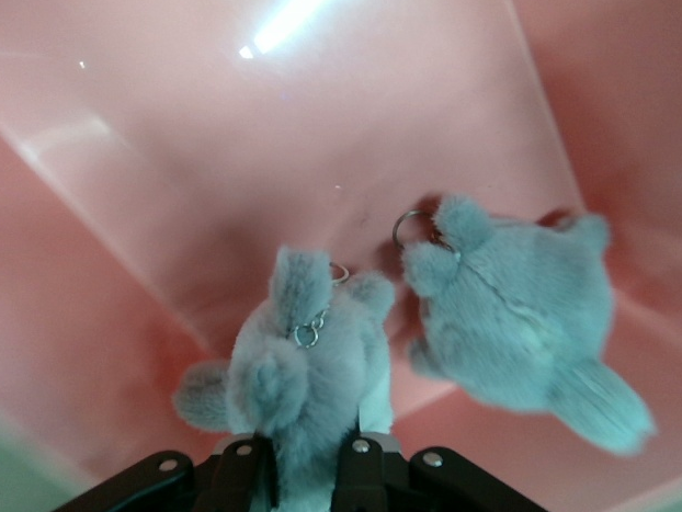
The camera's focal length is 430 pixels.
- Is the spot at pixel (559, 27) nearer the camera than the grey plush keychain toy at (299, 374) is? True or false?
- false
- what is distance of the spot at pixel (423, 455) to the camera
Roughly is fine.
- about 11 cm
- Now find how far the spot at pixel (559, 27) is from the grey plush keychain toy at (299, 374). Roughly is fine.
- about 17 cm
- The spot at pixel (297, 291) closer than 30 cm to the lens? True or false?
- true
